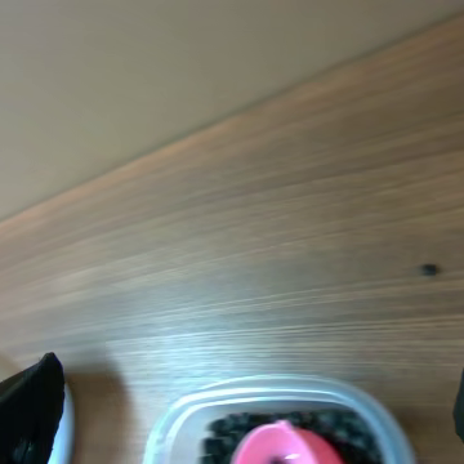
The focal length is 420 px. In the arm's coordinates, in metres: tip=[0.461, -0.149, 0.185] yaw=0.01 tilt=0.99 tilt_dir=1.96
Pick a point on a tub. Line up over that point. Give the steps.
Tub: pixel (196, 409)
Where the gripper would land: (431, 418)
Gap right in the picture ≈ -0.131 m
Gap up in the picture ≈ 0.004 m
Picture right, in the arm's axes = (cos(yaw), sin(yaw)) = (cos(0.01), sin(0.01)) = (1.000, 0.010)
Picture up, in the arm's axes = (-sin(yaw), cos(yaw)) = (-0.010, 1.000)
Move = gap right * picture right + gap up * picture up = -0.131 * (1.000, 0.010) + 0.004 * (-0.010, 1.000) = (-0.131, 0.003) m
Target = tip + move = (0.461, -0.149) + (-0.131, 0.003) = (0.330, -0.146) m
Distance to move = sqrt((-0.131)^2 + 0.003^2) = 0.131 m
Already lined up (within 0.02 m)? 0.131 >= 0.02, so no
